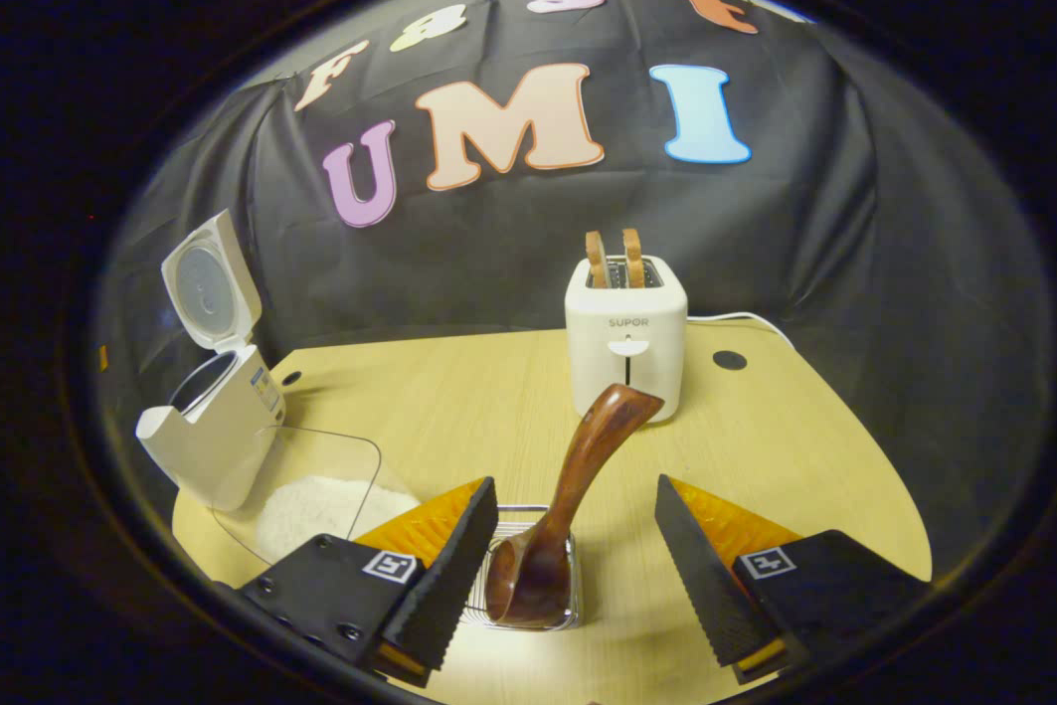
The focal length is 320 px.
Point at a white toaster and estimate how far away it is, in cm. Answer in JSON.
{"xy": [624, 322], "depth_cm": 28.4}
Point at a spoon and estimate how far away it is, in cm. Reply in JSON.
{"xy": [527, 576], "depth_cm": 11.6}
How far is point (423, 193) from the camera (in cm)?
53.2
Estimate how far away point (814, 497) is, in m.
0.226
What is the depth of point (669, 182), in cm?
49.3
